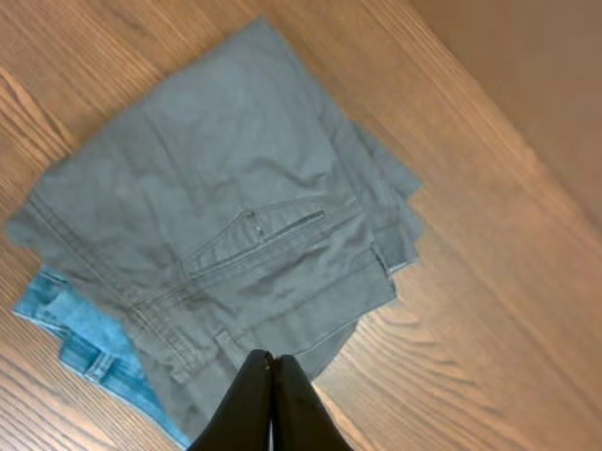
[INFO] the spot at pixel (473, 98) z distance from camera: 19.1in
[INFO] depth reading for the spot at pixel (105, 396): 13.8in
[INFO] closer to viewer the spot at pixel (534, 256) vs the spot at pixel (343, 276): The spot at pixel (343, 276)
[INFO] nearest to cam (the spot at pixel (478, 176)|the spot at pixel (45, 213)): The spot at pixel (45, 213)
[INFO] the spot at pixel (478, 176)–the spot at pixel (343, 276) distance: 9.4in
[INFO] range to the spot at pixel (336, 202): 13.7in
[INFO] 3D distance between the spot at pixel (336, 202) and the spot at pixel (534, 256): 11.4in
